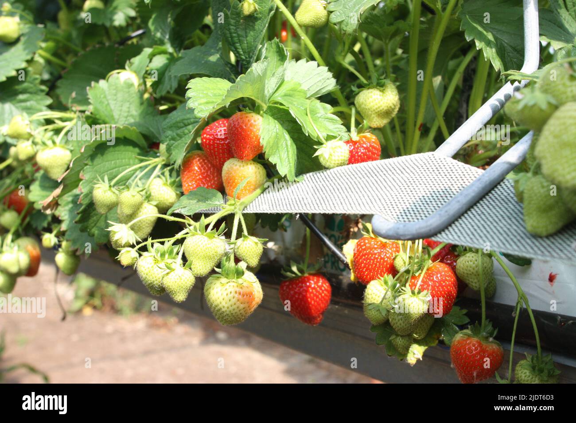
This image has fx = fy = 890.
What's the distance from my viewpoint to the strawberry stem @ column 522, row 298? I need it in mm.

597 mm.

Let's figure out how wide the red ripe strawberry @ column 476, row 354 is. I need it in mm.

36 mm.

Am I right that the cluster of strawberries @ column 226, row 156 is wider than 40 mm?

Yes.

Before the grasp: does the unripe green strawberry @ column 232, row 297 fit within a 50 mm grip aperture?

Yes.

